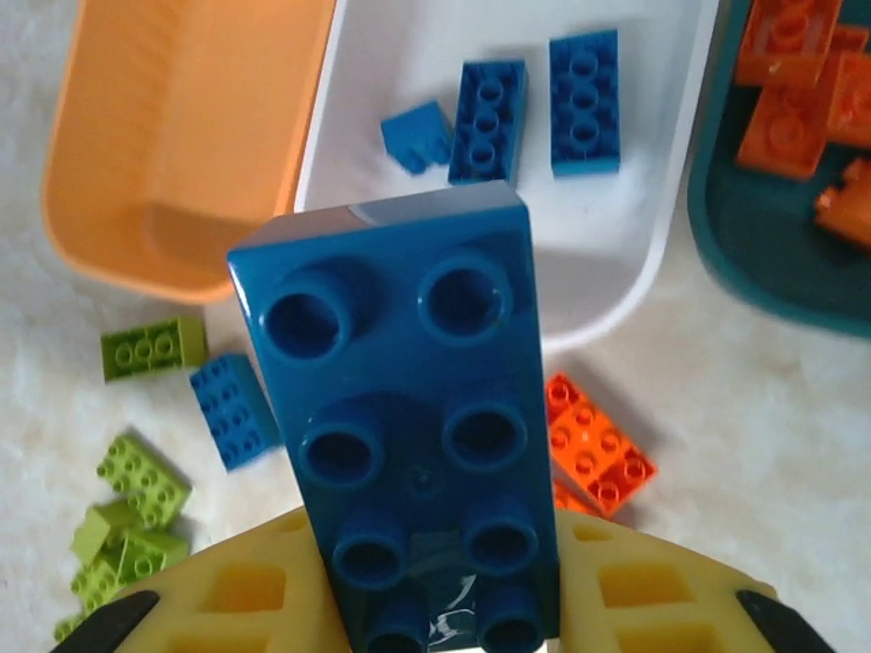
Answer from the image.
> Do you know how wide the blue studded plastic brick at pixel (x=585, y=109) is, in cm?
3.0cm.
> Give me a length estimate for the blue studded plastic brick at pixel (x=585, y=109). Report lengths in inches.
2.6in.
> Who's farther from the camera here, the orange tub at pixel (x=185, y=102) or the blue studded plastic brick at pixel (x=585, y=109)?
The orange tub.
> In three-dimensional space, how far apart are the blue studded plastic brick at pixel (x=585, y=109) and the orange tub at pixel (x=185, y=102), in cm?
26.3cm.
